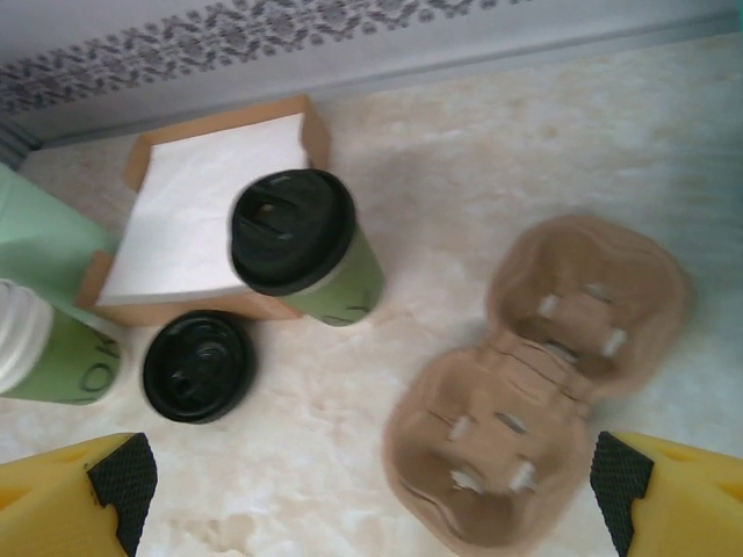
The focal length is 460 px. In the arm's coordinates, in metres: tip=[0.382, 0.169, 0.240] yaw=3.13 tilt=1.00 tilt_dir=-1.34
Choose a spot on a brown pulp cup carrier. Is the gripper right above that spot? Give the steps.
Brown pulp cup carrier: at (489, 449)
Where the gripper would land: (499, 506)
Error right in the image ≈ -0.002 m
Error up in the image ≈ 0.034 m
Image right, in the arm's axes = (cos(yaw), sin(yaw)) = (cos(3.13), sin(3.13)) = (-1.000, 0.012)
Image up, in the arm's axes = (-sin(yaw), cos(yaw)) = (-0.012, -1.000)
Move = error right × image right + error up × image up = -0.002 × (-1.000, 0.012) + 0.034 × (-0.012, -1.000) = (0.002, -0.034) m
Target = tip + move = (0.382, 0.169) + (0.002, -0.034) = (0.384, 0.135) m
Length of the move = √(0.002² + (-0.034)²) = 0.034 m
Lined up (within 0.02 m)? 0.034 ≥ 0.02, so no
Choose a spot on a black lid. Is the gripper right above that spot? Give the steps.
Black lid: at (200, 360)
Where the gripper would land: (499, 506)
Error right in the image ≈ -0.226 m
Error up in the image ≈ 0.113 m
Image right, in the arm's axes = (cos(yaw), sin(yaw)) = (cos(3.13), sin(3.13)) = (-1.000, 0.012)
Image up, in the arm's axes = (-sin(yaw), cos(yaw)) = (-0.012, -1.000)
Move = error right × image right + error up × image up = -0.226 × (-1.000, 0.012) + 0.113 × (-0.012, -1.000) = (0.225, -0.116) m
Target = tip + move = (0.382, 0.169) + (0.225, -0.116) = (0.607, 0.053) m
Length of the move = √(0.225² + (-0.116)²) = 0.253 m
Lined up (within 0.02 m)? 0.253 ≥ 0.02, so no
